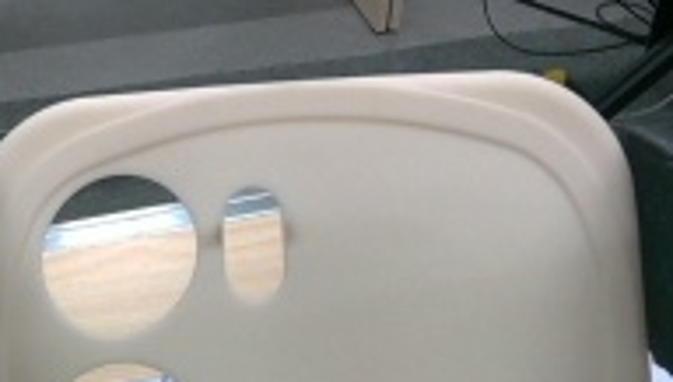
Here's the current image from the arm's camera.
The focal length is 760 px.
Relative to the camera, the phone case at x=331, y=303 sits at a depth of 9.2 centimeters.
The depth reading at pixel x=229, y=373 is 9.1 centimeters.
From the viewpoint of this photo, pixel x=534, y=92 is 9.2 centimeters away.
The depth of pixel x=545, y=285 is 9.6 centimeters.
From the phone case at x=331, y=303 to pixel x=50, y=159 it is 3.7 centimeters.
